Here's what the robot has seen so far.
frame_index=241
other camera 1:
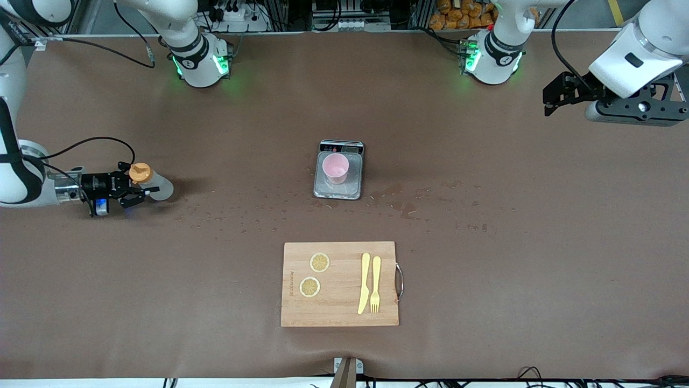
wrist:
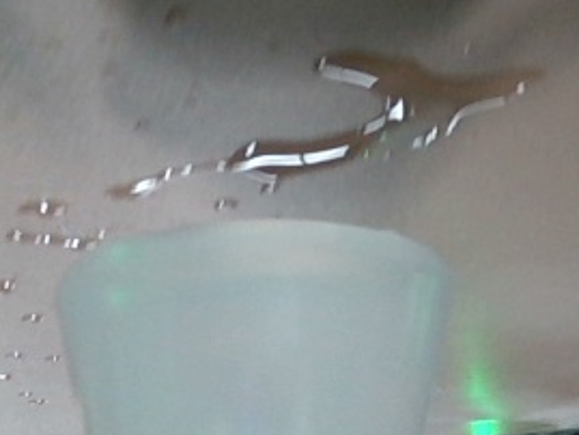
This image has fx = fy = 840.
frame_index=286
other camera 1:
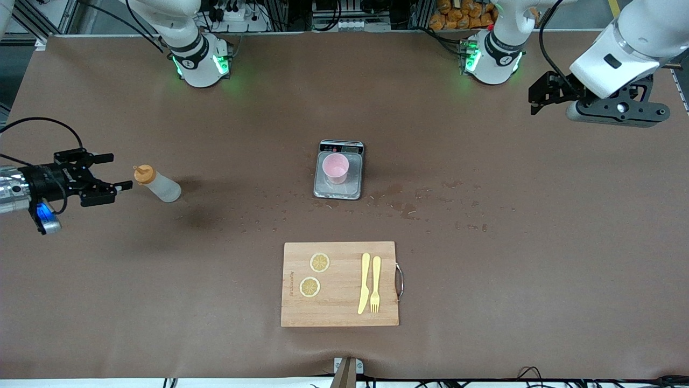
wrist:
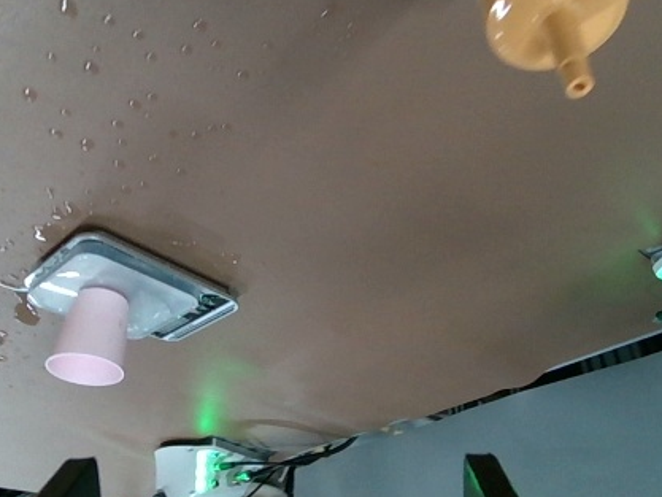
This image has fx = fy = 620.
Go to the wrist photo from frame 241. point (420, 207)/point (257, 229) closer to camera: point (257, 229)
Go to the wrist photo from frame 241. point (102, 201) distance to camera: 8.8in
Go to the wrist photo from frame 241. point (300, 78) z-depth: 6.7in
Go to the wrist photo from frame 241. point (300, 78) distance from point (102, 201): 3.0in
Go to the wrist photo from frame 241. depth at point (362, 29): 6.1in
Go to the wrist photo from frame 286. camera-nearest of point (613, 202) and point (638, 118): point (638, 118)
